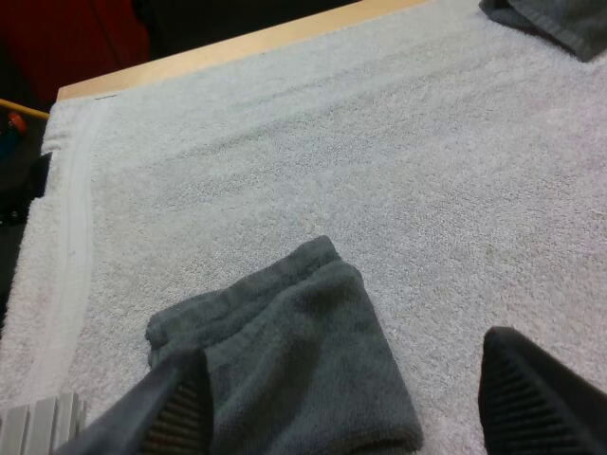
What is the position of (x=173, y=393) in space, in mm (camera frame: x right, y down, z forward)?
(-21, 23, 86)

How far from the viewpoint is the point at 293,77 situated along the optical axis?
495mm

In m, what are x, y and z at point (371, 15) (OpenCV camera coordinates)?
(0.050, -0.204, 0.536)

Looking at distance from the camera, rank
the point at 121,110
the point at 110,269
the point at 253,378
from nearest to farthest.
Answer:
the point at 253,378 < the point at 110,269 < the point at 121,110

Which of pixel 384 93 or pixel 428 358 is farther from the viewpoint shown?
pixel 384 93

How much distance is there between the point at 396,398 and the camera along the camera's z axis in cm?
27.0

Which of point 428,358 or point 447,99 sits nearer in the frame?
point 428,358

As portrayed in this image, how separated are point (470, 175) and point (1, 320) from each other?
1.064 feet

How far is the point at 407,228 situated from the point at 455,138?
0.295 ft

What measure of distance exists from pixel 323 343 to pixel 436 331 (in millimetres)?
64

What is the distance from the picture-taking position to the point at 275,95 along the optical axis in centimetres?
48.3

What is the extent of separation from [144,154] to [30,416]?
0.219 meters

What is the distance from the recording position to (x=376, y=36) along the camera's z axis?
0.514 m

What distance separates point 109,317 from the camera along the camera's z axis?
362 millimetres

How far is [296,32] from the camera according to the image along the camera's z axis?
54.2cm

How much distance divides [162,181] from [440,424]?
0.271 metres

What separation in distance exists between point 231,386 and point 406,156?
206mm

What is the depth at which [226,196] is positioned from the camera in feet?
1.363

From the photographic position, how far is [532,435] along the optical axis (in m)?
0.085

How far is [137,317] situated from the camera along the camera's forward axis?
359mm

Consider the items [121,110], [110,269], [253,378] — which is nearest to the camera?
[253,378]

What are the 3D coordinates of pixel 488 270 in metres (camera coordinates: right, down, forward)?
(0.100, 0.020, 0.337)
